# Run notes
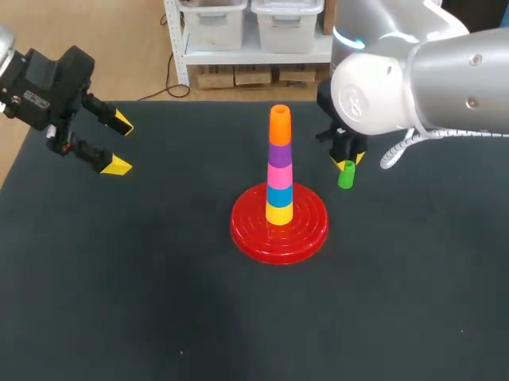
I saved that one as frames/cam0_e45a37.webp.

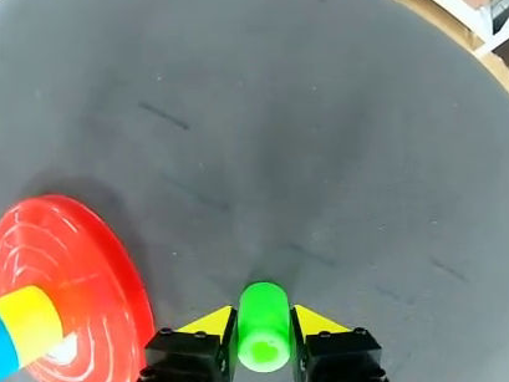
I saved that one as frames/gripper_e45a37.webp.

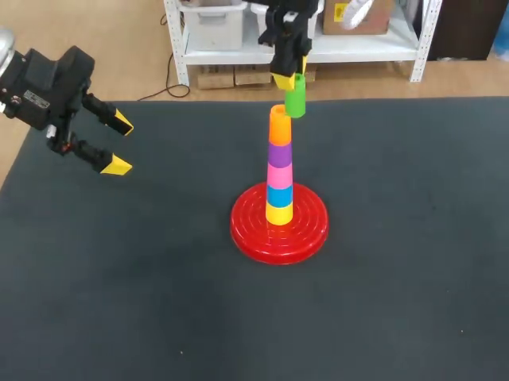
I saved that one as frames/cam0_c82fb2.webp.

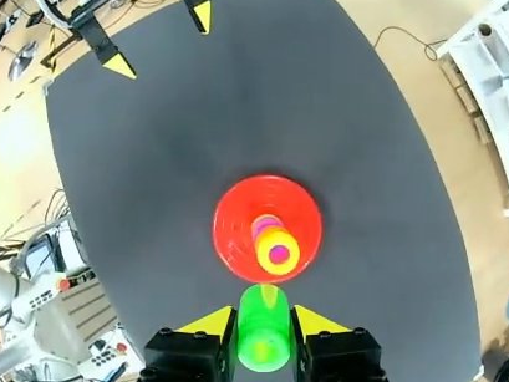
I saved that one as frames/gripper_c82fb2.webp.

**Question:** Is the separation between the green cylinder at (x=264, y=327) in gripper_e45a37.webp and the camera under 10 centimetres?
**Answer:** yes

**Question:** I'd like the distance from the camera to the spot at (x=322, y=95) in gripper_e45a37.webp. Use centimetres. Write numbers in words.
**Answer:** fifteen centimetres

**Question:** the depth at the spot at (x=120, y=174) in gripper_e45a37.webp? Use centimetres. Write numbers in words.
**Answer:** fifteen centimetres

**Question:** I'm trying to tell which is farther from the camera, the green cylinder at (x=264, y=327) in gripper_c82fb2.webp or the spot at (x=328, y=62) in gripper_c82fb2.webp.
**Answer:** the spot at (x=328, y=62) in gripper_c82fb2.webp

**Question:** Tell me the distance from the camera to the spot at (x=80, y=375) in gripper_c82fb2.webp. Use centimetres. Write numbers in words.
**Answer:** thirty-seven centimetres

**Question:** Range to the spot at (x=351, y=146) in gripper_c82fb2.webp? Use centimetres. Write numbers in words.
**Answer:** forty-three centimetres

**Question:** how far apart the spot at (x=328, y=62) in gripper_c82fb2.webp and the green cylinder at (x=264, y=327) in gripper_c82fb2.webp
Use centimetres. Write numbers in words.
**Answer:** forty-eight centimetres

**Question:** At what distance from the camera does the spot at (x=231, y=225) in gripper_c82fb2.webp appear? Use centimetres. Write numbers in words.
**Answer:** forty centimetres

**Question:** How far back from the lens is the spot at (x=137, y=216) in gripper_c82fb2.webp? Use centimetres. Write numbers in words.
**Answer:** forty-two centimetres

